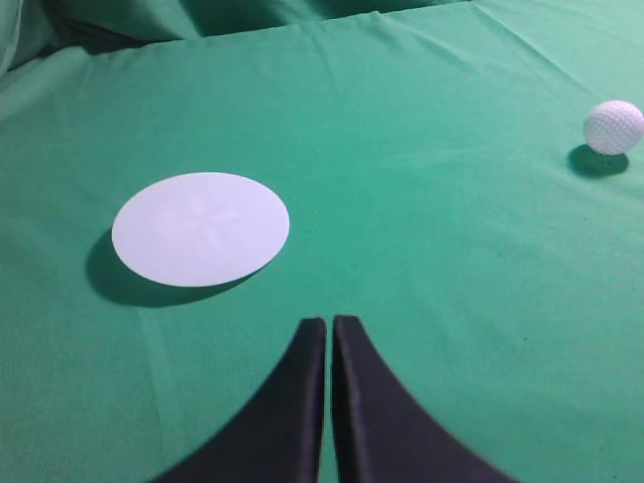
[request] I'm trying to figure out where the white dimpled ball is compared to the tips of the gripper fingers. Can you give me x, y, z in centimetres? The axes follow the camera: x right, y up, z backward.
[reply] 20.8, 10.1, -23.9
